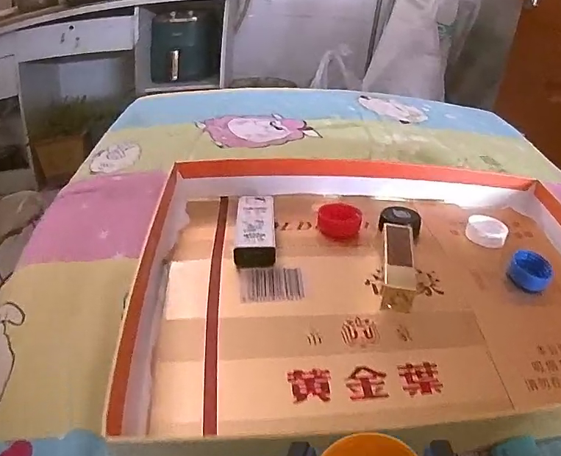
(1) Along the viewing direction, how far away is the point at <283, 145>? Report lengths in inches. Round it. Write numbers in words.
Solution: Eighteen inches.
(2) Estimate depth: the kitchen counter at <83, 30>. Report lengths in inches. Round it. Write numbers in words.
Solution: Fifty-seven inches.
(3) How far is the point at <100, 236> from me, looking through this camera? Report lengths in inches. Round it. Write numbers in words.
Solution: Twelve inches.
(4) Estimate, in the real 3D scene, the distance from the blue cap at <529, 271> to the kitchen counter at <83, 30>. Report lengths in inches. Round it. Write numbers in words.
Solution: Sixty-six inches.
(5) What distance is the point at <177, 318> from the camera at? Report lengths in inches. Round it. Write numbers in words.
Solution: Nine inches.
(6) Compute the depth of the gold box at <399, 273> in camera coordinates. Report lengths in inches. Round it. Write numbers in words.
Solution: Nine inches.
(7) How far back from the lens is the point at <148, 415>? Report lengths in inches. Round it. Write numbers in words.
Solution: Seven inches.
